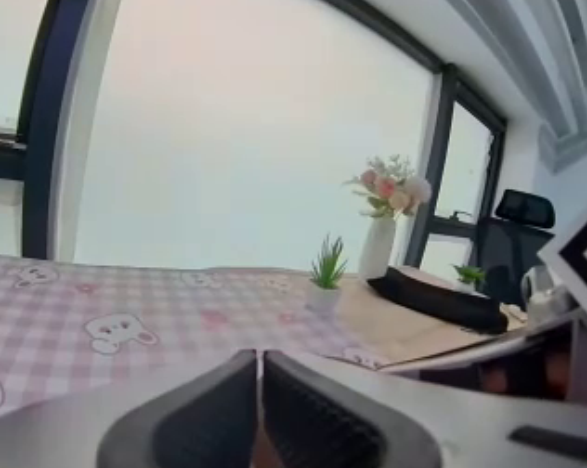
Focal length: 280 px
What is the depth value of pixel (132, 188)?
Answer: Its depth is about 31 in.
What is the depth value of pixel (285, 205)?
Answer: Its depth is about 43 in.
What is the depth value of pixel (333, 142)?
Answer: Its depth is about 45 in.
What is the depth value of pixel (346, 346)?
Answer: Its depth is about 16 in.
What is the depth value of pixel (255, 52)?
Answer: Its depth is about 34 in.
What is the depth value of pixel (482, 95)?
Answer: Its depth is about 62 in.
